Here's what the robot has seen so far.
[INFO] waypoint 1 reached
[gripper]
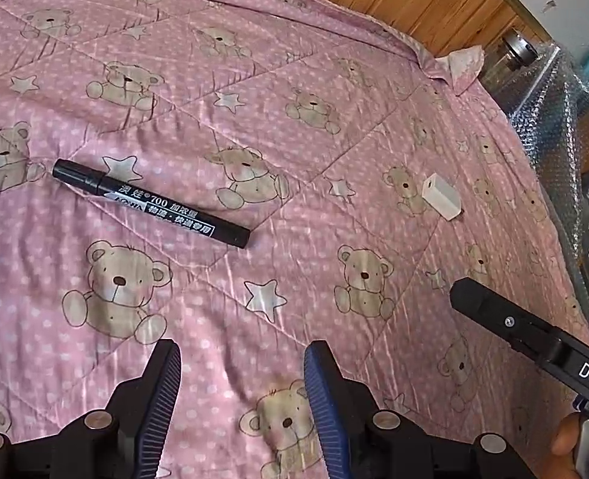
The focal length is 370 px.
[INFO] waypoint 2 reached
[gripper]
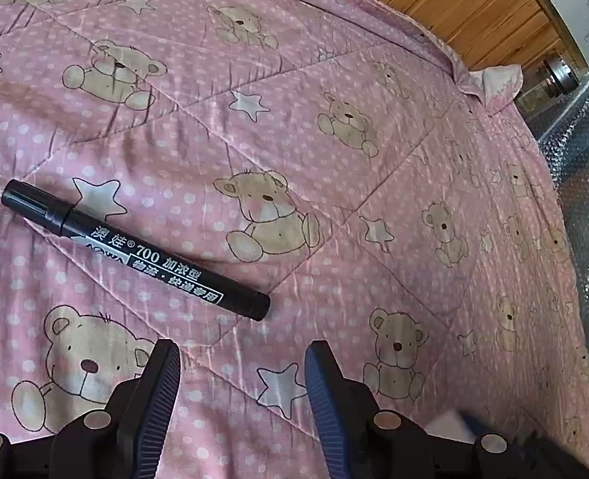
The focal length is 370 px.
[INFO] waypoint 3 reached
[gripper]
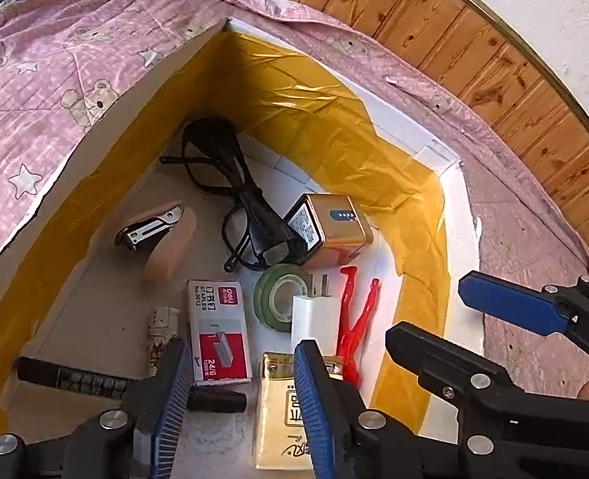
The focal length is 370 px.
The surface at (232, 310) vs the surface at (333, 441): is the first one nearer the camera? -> Nope
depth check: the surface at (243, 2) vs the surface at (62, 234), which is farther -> The surface at (243, 2)
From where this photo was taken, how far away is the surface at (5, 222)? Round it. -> 20 cm
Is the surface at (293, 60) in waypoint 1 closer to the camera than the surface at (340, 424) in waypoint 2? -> Nope
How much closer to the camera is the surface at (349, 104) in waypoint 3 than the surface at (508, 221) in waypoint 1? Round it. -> 18 cm
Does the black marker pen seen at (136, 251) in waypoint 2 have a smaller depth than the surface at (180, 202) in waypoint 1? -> Yep
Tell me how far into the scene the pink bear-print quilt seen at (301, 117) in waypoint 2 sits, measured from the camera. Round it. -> 25 cm
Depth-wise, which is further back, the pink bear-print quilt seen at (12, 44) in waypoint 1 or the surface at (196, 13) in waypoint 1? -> The surface at (196, 13) in waypoint 1
